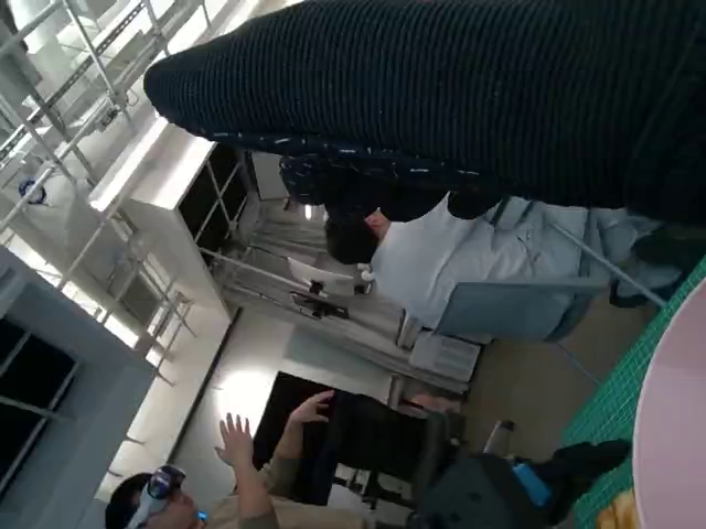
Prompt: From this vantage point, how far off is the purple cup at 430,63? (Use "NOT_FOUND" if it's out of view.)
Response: NOT_FOUND

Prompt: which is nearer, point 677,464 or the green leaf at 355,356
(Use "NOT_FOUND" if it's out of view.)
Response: NOT_FOUND

Prompt: How far into the scene is point 279,84, counting from the camera?
Response: about 83 mm

Prompt: Give a pixel on a person, and its distance along the optical axis in millimeters. (Use "NOT_FOUND" if it's out of view.)
Response: 248,485, 1003 mm

